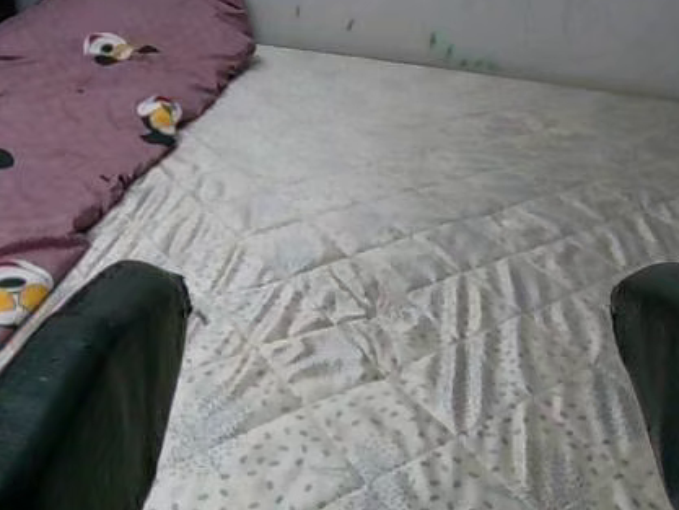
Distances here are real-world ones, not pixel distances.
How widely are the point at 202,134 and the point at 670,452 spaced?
1.031m

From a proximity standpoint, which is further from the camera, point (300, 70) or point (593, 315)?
point (300, 70)

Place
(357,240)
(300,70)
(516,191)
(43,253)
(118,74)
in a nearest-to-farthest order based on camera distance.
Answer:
(43,253) → (357,240) → (516,191) → (118,74) → (300,70)

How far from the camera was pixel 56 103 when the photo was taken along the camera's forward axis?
1049mm

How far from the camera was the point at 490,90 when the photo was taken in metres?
1.339

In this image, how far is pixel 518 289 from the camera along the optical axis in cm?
77.9

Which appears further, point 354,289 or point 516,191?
point 516,191

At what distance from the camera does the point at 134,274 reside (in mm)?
88

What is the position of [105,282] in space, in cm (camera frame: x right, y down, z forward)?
(-3.0, 0.4, 8.5)

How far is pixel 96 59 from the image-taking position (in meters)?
1.218

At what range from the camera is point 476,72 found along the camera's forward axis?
4.728 ft

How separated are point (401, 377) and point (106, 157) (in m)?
0.547

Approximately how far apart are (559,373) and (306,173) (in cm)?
47.5

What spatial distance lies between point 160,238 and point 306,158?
0.964 ft

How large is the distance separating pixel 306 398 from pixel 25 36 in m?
0.983

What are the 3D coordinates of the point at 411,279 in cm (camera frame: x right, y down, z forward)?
(8.3, 2.9, 77.8)

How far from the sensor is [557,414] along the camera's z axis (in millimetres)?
617

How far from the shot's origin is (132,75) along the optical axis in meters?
1.160

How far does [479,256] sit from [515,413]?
0.259 m

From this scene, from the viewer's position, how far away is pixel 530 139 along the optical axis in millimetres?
1150

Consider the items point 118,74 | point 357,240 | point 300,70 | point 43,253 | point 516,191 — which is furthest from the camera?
point 300,70

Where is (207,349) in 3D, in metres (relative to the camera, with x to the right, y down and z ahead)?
(-0.129, 0.093, 0.657)

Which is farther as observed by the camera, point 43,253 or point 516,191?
point 516,191
